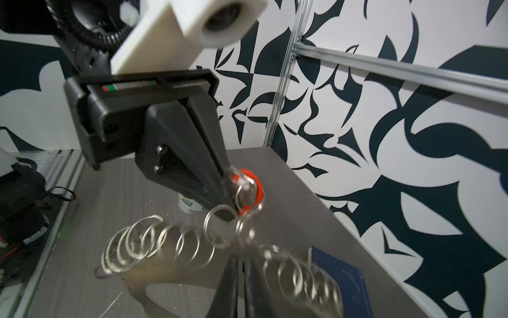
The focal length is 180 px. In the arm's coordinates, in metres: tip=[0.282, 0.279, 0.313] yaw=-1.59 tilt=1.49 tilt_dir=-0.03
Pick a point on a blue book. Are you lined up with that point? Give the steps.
Blue book: pixel (348, 276)
Where the gripper would land if it went straight down: (240, 262)
Offset right in the image ≈ 0.303 m
Offset up in the image ≈ 0.163 m, ignoring height (the point only appears below the landing spot because of the viewpoint)
Image right, in the arm's axes = (cos(yaw), sin(yaw)) = (cos(-1.59), sin(-1.59)) = (-0.019, -1.000)
Image up, in the arm's axes = (-sin(yaw), cos(yaw)) = (1.000, -0.019)
Move = offset right × image right + offset up × image up = 0.303 × (-0.019, -1.000) + 0.163 × (1.000, -0.019) = (0.157, -0.306) m
New position = tip + move = (0.282, 0.279) + (0.157, -0.306) = (0.439, -0.027) m
Length of the move = √(0.157² + (-0.306)²) = 0.344 m
Lined up (within 0.02 m)? 0.344 ≥ 0.02, so no
